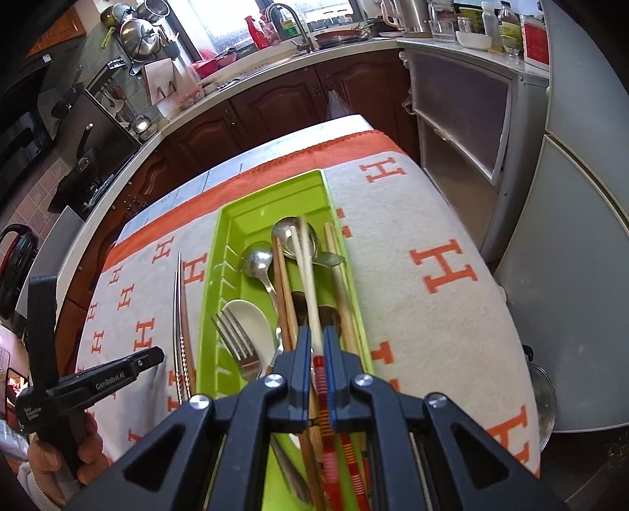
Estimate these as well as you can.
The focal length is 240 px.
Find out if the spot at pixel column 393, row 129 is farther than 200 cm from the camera Nope
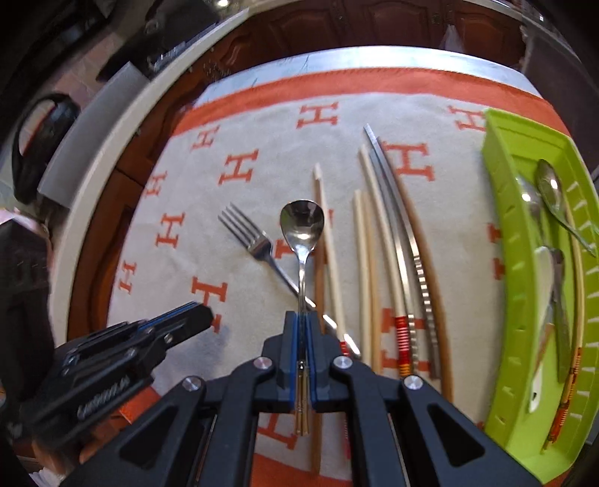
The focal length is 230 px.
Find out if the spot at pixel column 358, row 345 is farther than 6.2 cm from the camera Yep
